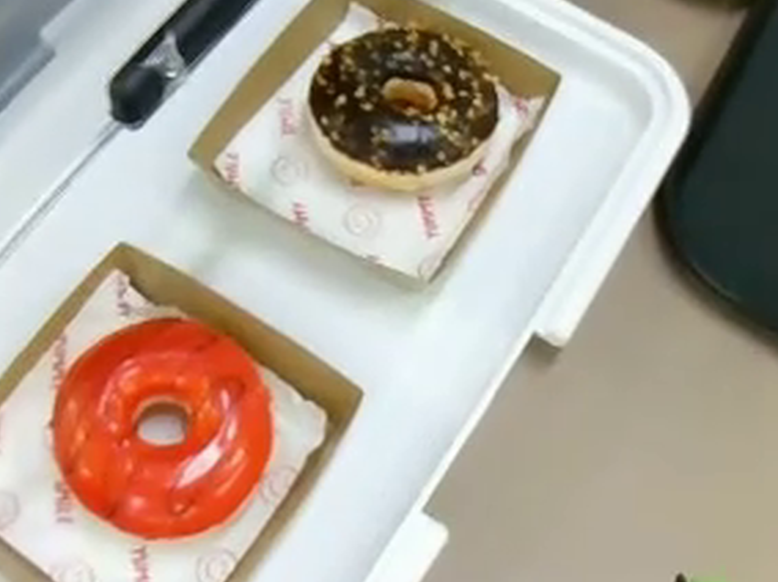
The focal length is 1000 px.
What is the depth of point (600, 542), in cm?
42.0
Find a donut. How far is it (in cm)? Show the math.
Location: (158, 492)
Edge pixels: (162, 319), (162, 539)
Size in the image = 539 − 319 = 220 px
Physical size ≈ 9.0 cm
Depth = focal length × physical size ÷ size in the image = 1000 × 9.0 ÷ 220 = 40.9 cm
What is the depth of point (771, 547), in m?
0.420
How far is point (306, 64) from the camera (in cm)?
50.2
